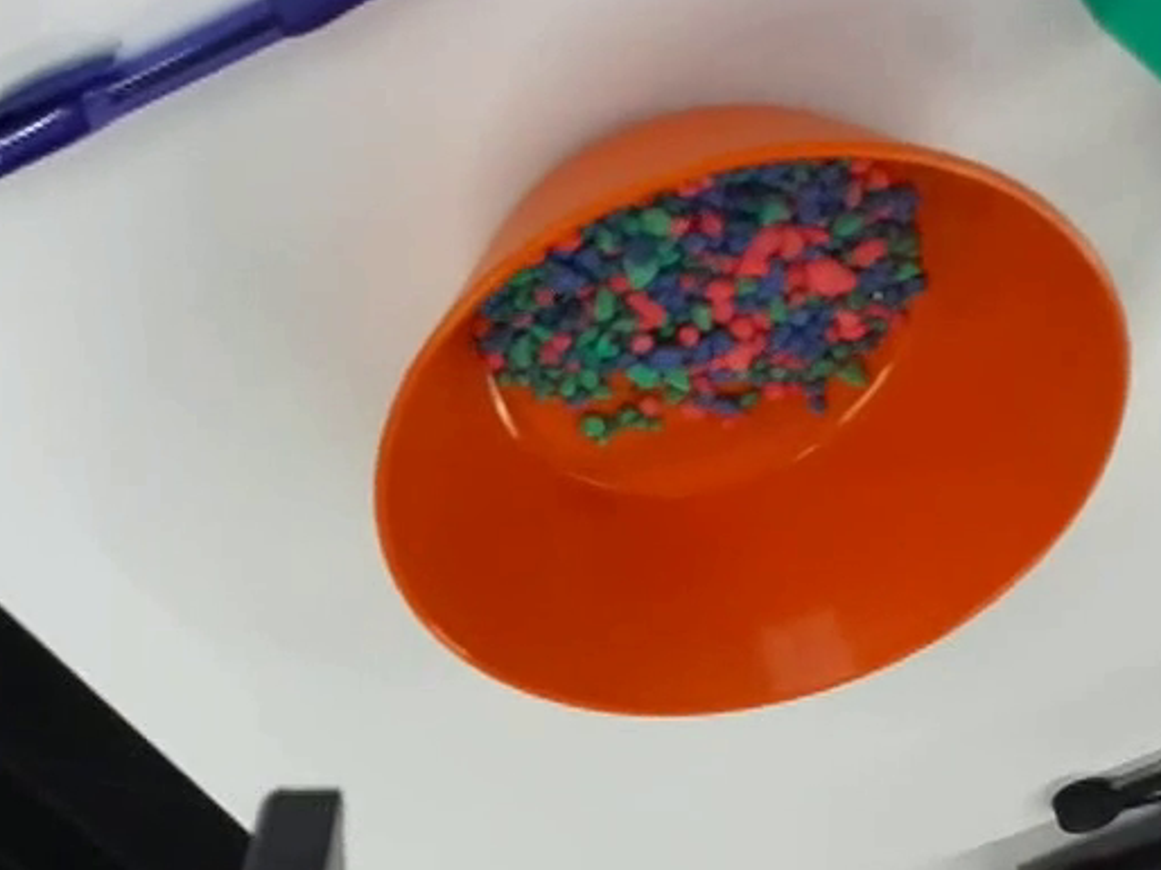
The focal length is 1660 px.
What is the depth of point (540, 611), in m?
0.435
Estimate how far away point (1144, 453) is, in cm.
49.0
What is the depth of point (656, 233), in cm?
39.3
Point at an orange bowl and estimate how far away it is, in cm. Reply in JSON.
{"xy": [687, 570], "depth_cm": 46.1}
